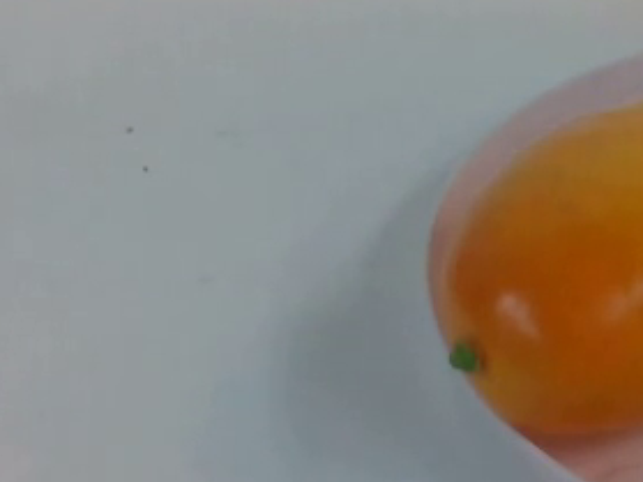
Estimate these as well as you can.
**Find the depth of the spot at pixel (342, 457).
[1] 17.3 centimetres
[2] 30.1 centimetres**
[2] 30.1 centimetres

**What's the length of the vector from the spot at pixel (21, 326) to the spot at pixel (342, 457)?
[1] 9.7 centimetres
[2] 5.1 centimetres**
[1] 9.7 centimetres

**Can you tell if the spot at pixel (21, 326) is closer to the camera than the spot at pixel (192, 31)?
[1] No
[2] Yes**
[2] Yes

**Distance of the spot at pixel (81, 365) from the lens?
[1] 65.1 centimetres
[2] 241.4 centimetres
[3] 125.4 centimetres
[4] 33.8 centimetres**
[4] 33.8 centimetres

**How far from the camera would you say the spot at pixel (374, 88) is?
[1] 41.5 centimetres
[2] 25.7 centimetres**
[1] 41.5 centimetres

